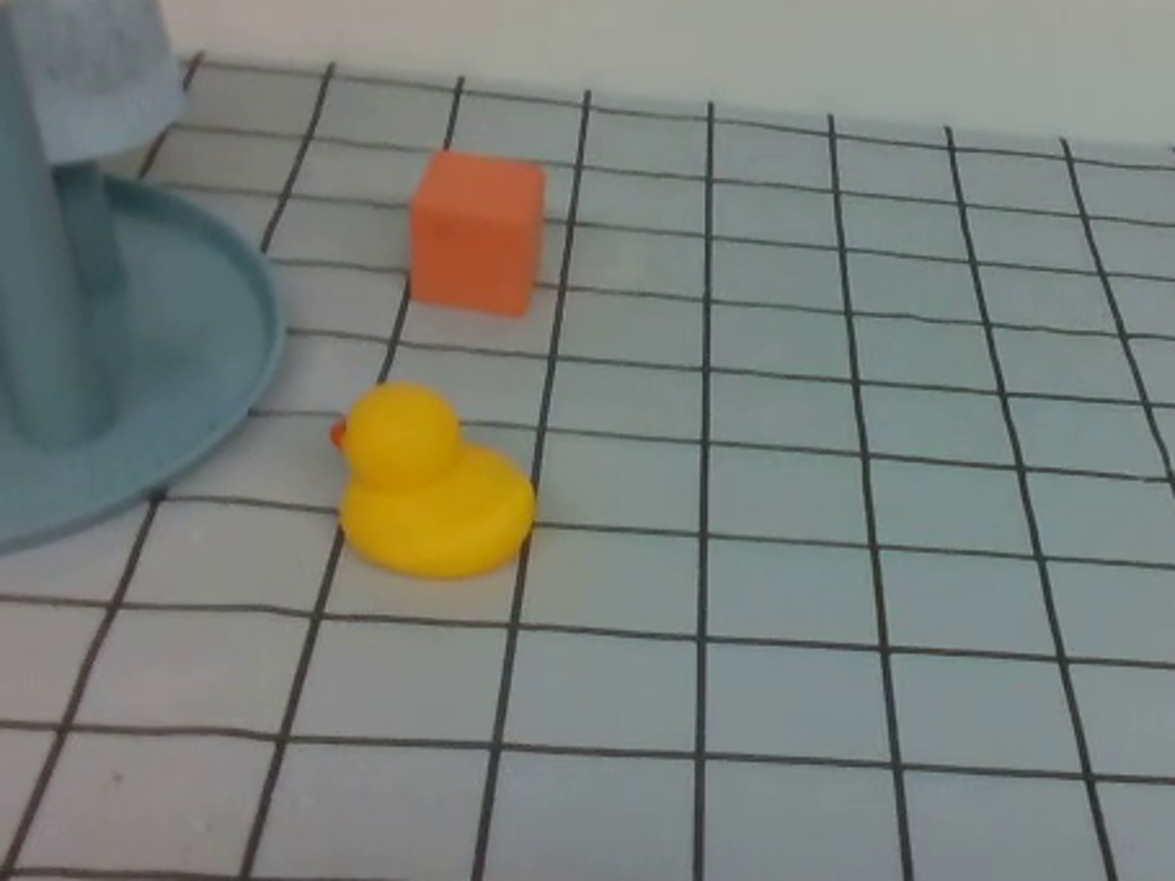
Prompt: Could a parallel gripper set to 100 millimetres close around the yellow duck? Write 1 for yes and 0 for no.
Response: 1

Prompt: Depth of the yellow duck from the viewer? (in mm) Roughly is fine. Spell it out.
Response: Three hundred sixty-nine millimetres

